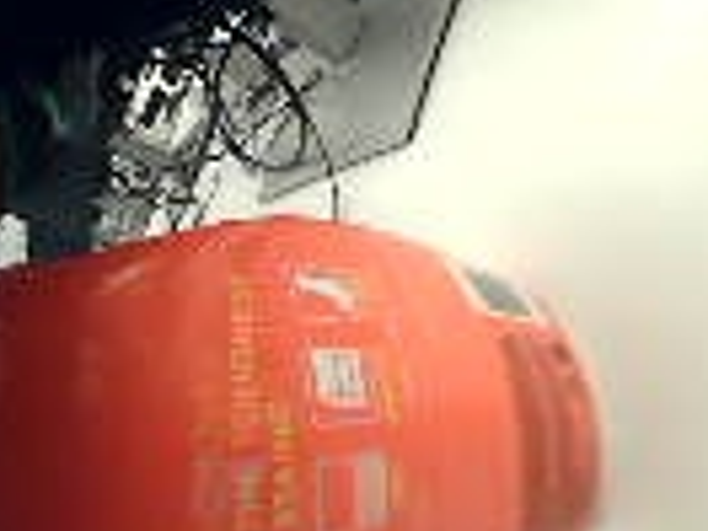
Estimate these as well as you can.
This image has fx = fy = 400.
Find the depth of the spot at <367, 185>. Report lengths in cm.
Estimated at 28.3 centimeters.
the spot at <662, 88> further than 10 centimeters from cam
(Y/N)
Y
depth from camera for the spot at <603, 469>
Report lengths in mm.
Roughly 116 millimeters.
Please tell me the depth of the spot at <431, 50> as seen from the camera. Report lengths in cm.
I'd say 25.3 centimeters.
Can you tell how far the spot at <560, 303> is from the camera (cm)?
Roughly 15.0 centimeters.
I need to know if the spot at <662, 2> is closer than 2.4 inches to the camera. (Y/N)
N
